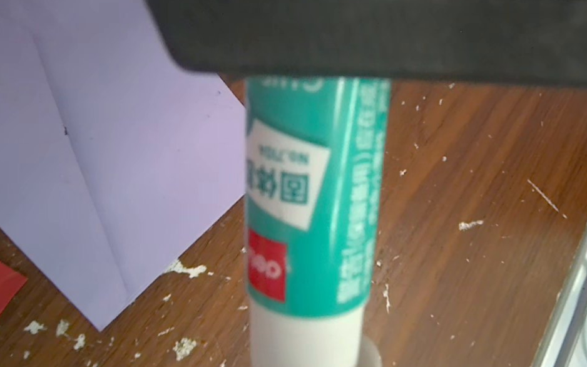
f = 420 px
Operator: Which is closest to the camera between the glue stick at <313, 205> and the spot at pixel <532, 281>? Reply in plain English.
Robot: Comparing the glue stick at <313, 205> and the spot at pixel <532, 281>, the smaller distance from the camera belongs to the glue stick at <313, 205>.
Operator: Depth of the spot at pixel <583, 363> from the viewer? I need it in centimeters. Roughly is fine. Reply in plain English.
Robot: In camera coordinates, the spot at pixel <583, 363> has a depth of 26 cm.
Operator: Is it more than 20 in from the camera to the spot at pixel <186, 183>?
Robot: no
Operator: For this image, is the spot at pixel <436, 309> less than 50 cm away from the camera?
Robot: yes
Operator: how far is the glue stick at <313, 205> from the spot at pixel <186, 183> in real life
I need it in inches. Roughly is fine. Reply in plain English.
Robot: The distance from the spot at pixel <186, 183> to the glue stick at <313, 205> is 6 in.
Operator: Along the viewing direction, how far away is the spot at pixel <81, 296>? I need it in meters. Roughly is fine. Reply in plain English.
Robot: Measured from the camera, the spot at pixel <81, 296> is 0.18 m away.
